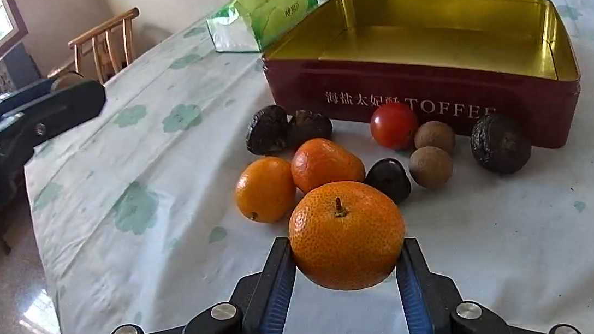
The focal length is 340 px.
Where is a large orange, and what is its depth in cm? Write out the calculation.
Pixel: (346, 228)
Endpoints: (289, 235), (404, 235)
Size in pixels = 404 - 289 = 115 px
Real size: about 3.8 cm
Depth = focal length * real size / size in pixels = 340 * 3.8 / 115 = 11.2 cm
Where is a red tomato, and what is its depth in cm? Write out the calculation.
Pixel: (394, 122)
Endpoints: (385, 147), (402, 103)
Size in pixels = sqrt((402 - 385)^2 + (147 - 103)^2) = 47 px
Real size: about 3.0 cm
Depth = focal length * real size / size in pixels = 340 * 3.0 / 47 = 21.7 cm
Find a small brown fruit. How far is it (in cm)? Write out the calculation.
Pixel: (431, 168)
Endpoints: (409, 167), (452, 167)
Size in pixels = 452 - 409 = 43 px
Real size: about 2.4 cm
Depth = focal length * real size / size in pixels = 340 * 2.4 / 43 = 19.0 cm
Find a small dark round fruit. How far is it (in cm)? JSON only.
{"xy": [500, 147], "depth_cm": 17.6}
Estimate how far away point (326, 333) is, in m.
0.142
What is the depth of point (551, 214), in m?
0.159
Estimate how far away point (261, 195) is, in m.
0.182
